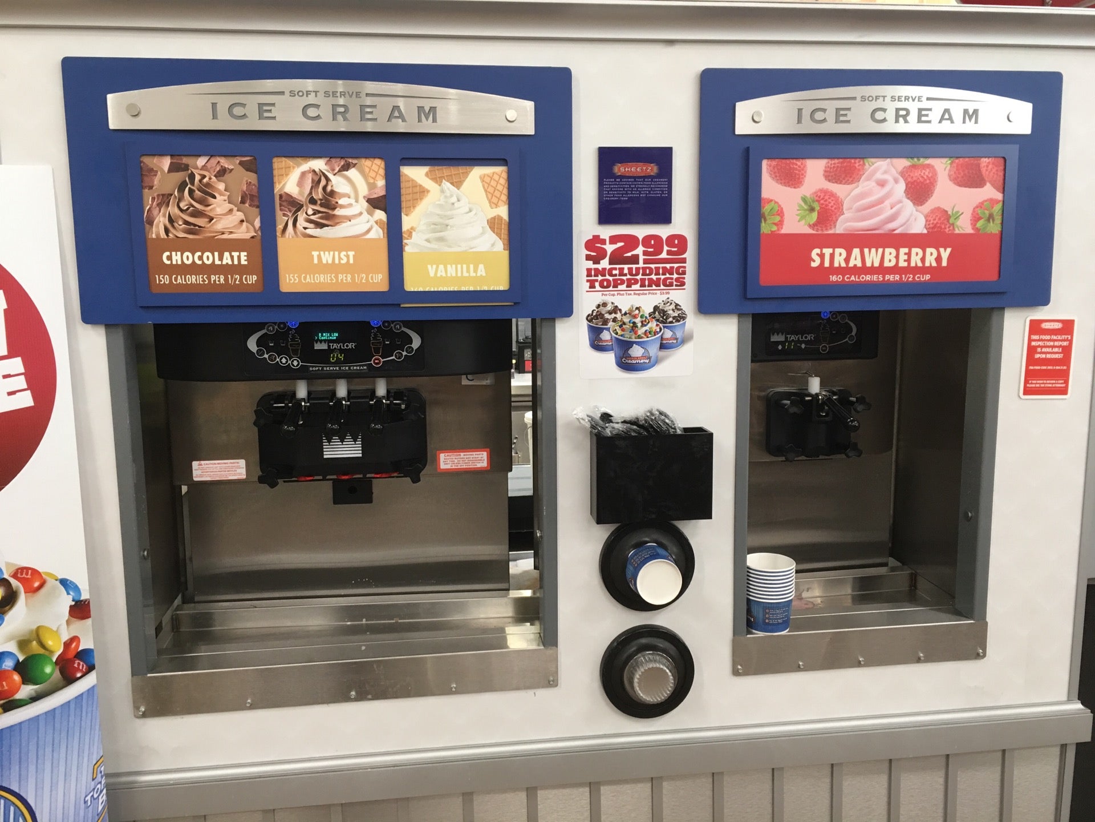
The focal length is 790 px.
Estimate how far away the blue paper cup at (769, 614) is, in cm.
164.1
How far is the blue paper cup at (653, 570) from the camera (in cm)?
151.0
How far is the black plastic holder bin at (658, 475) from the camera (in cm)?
150.4
